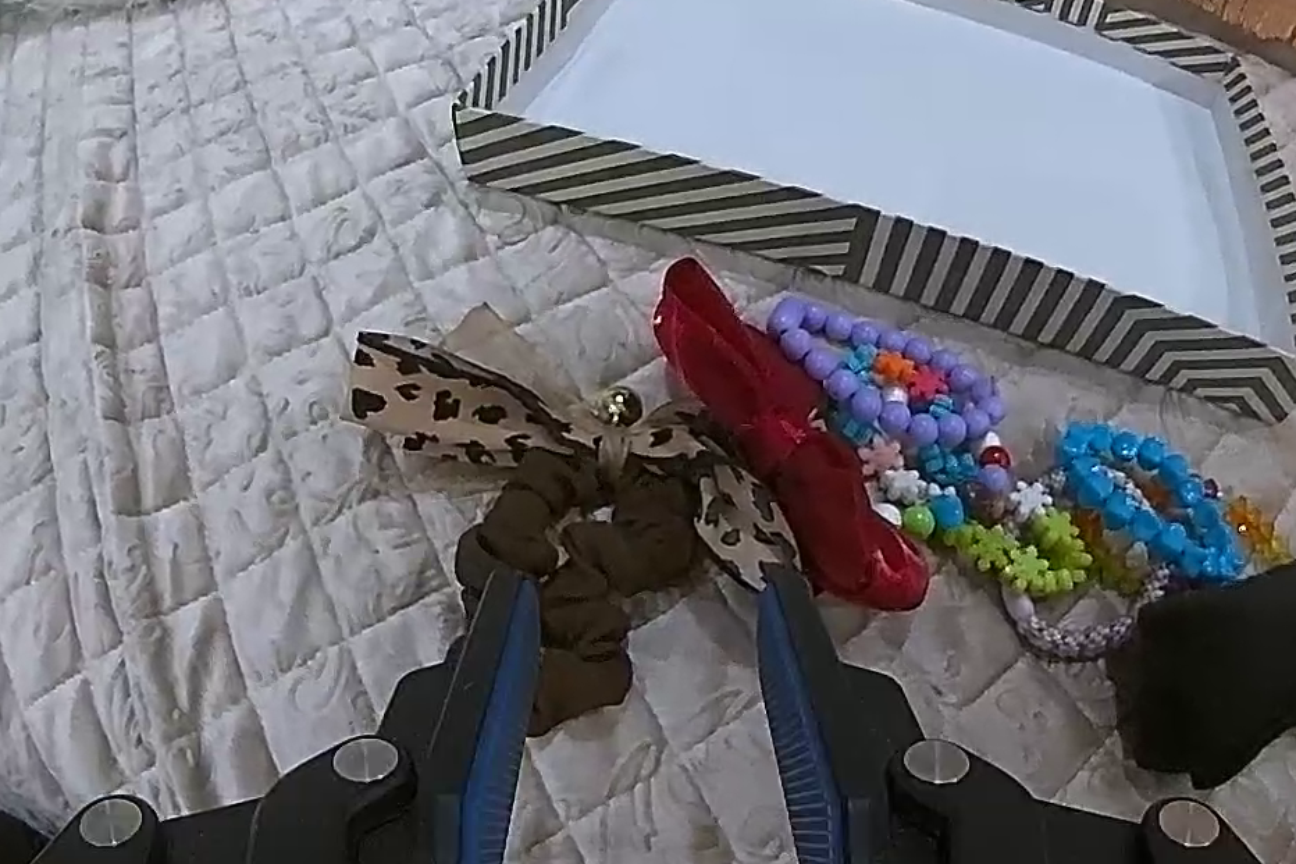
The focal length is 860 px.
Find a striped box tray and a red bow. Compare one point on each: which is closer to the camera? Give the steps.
Striped box tray: at (933, 252), depth ≈ 26.0 cm
Red bow: at (780, 437), depth ≈ 19.7 cm
Compare the depths: 19.7 < 26.0
Answer: red bow
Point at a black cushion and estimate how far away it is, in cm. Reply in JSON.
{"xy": [1267, 674], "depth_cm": 16.7}
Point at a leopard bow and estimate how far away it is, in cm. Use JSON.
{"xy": [572, 562], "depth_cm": 20.5}
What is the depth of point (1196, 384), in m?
0.257
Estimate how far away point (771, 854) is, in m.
0.181
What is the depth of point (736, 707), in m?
0.202
